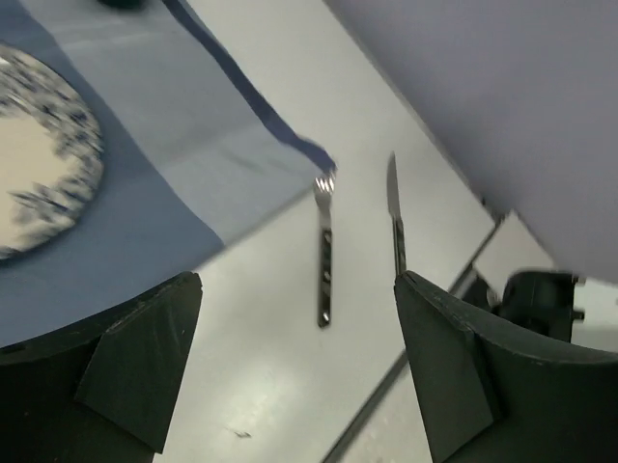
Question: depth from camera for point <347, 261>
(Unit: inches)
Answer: 17.8 inches

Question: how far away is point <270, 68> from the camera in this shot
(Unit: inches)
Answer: 20.3 inches

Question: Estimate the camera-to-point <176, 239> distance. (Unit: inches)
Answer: 13.9 inches

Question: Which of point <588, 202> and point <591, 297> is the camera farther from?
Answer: point <588, 202>

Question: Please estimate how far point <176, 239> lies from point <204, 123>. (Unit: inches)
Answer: 5.7 inches

